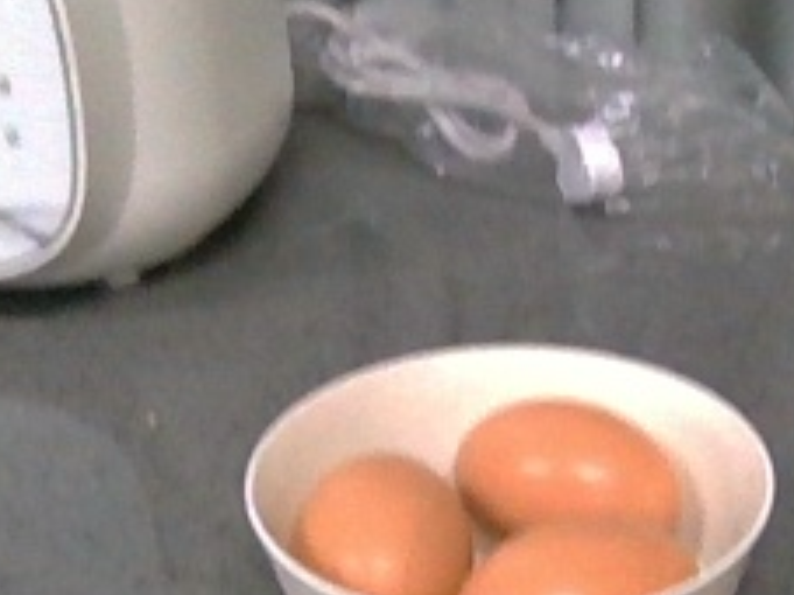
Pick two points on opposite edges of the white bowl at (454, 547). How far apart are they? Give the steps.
Actual size ≈ 10.8 cm
Edges: (264, 547), (750, 547)
Size in pixels = 750 − 264 = 486 px
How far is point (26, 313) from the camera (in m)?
0.504
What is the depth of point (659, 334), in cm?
48.7
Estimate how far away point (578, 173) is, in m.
0.579
